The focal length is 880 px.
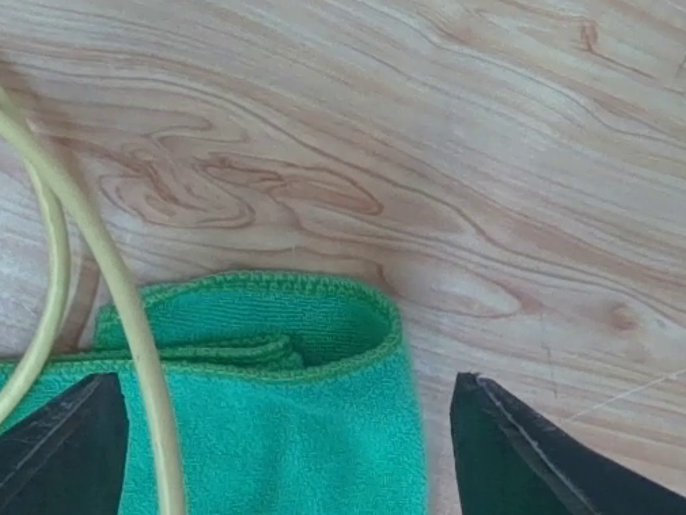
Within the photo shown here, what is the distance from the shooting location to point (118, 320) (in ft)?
0.835

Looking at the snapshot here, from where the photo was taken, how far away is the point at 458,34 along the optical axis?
258 mm

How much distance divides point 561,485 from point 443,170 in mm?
175

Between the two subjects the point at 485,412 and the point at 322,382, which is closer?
the point at 485,412

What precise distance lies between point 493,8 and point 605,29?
0.108 feet

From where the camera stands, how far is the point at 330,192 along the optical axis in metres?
0.260

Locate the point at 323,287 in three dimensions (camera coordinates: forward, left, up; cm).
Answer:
(25.9, 0.6, -0.9)

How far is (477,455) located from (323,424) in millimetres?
123

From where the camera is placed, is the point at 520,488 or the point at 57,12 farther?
the point at 57,12

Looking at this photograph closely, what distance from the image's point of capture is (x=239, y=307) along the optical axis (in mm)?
254

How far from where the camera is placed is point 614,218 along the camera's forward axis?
10.51 inches

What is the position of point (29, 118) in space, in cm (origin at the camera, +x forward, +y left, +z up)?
(25.2, 9.2, 4.0)

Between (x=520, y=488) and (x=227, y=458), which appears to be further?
(x=227, y=458)

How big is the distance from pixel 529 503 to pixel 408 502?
0.164 meters

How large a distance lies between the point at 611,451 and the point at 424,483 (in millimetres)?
62

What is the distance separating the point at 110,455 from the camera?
13.8 centimetres

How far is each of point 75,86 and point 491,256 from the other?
13.2 cm

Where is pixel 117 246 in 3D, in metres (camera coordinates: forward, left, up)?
(0.250, 0.065, 0.003)

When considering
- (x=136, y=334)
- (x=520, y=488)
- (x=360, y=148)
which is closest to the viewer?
(x=520, y=488)

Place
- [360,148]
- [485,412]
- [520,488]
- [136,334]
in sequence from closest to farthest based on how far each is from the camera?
[520,488] → [485,412] → [136,334] → [360,148]

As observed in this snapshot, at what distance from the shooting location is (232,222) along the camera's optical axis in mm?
259

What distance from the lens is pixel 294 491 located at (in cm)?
25.3

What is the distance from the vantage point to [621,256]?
26.8 centimetres
